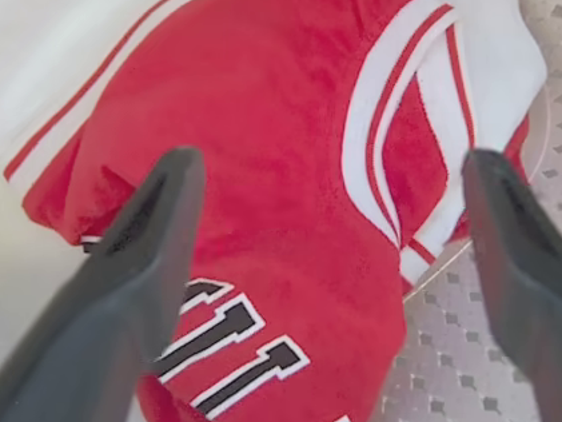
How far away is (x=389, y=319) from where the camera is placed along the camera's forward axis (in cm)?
19.4

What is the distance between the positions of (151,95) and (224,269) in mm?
54

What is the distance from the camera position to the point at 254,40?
187 millimetres

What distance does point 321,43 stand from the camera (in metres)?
0.191

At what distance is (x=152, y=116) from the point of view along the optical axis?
0.185 m

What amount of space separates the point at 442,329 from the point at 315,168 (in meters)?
0.072

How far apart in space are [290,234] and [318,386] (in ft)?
0.143

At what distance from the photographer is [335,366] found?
7.47 inches

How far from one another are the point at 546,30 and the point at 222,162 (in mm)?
131

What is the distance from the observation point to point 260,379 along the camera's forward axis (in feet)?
0.622

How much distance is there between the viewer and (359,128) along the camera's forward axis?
19.3 cm

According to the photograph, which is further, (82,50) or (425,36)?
(82,50)

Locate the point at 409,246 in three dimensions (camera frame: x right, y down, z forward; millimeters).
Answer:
(40, 11, 207)

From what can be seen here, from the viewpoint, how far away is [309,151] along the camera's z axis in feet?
0.625

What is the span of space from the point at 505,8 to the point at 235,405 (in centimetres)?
15.4

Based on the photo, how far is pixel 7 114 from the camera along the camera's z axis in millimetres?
226

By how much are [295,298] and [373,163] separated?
0.046 meters

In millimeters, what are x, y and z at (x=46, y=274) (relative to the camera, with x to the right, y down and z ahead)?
(-85, 22, 243)

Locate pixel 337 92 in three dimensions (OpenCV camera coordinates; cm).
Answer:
(1.7, -3.5, 19.2)
